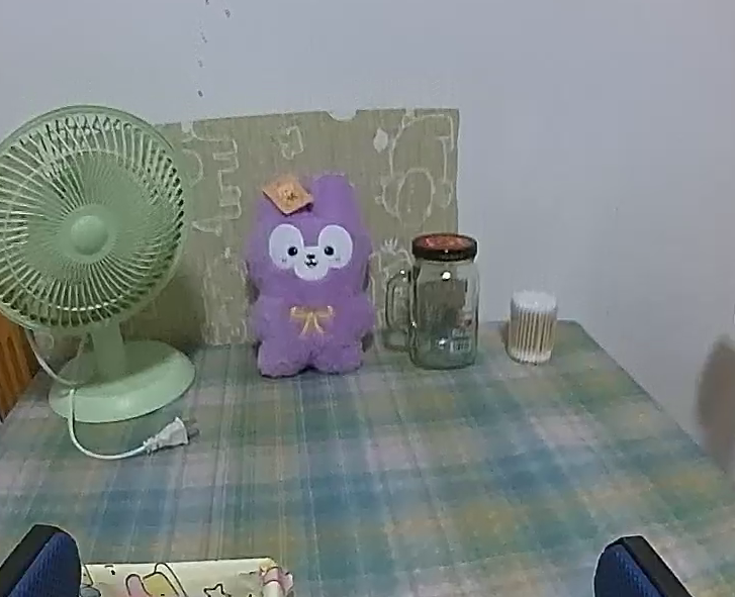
### Which one is closer to the lens, pixel (427,254) or pixel (59,113), in this image?
1) pixel (427,254)
2) pixel (59,113)
2)

### In this picture, how far from the camera is pixel (315,381)?
1) 17.7 inches
2) 26.6 inches
2)

### How far are pixel (59,113) and pixel (315,381) from each other?
1) 7.7 inches
2) 15.2 inches
2)

### depth of pixel (695,126)
1) 57.9 inches
2) 111.1 inches
3) 213.2 inches
4) 30.2 inches
4)

### Need depth of pixel (622,8) from the camera.
1) 13.7 inches
2) 6.8 inches
3) 27.6 inches
4) 55.5 inches
3)

### Estimate the distance from the camera to pixel (262,364).
1) 16.6 inches
2) 6.3 inches
3) 10.2 inches
4) 27.0 inches
4)

### Find the real distance, not the image one, between pixel (427,254) and pixel (308,326).
1) 3.7 inches
2) 9.3 inches
3) 14.7 inches
4) 5.9 inches
4)

### How far apart are pixel (695,126) and pixel (262,364) in real space, point to point?
1) 12.4 inches
2) 2.8 inches
3) 5.8 inches
4) 26.2 inches
4)

